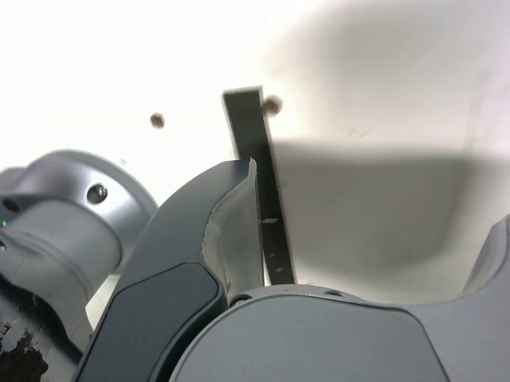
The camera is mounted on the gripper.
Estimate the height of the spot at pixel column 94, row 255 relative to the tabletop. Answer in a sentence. Its height is 4.1 cm.
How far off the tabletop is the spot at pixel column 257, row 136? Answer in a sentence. Its height is 0.0 cm.
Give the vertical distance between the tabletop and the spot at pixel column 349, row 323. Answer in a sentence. It's 11.2 cm up.
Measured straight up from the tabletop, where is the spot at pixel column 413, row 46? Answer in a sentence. It's 0.0 cm up.
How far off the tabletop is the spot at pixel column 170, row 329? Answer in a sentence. Its height is 11.6 cm.
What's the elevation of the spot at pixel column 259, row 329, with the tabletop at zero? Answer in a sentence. Its height is 11.5 cm.
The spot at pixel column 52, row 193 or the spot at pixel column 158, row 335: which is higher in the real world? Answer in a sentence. It's the spot at pixel column 158, row 335.
